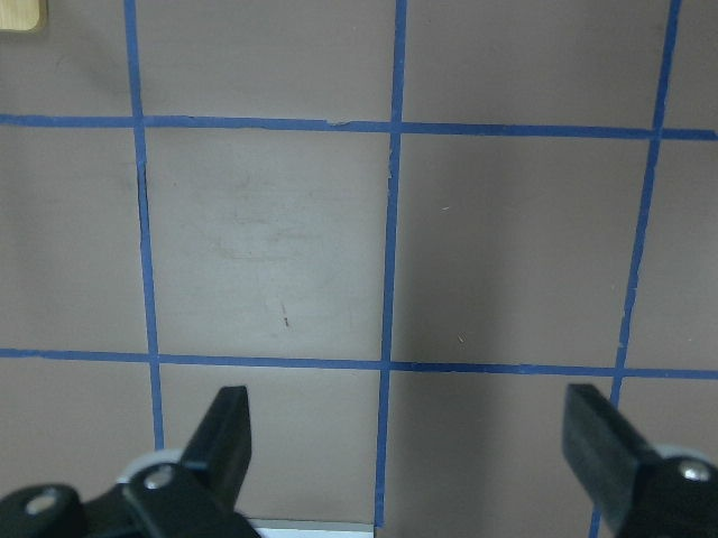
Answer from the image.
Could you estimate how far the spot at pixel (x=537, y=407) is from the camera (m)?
0.549 m
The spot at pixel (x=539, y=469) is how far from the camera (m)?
0.567 m
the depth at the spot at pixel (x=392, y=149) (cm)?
48.8 cm
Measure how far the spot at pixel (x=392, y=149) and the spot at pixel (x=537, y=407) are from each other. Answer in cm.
30.6 cm
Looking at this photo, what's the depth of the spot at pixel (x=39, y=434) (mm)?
565 mm
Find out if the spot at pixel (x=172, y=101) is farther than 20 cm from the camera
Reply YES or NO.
YES
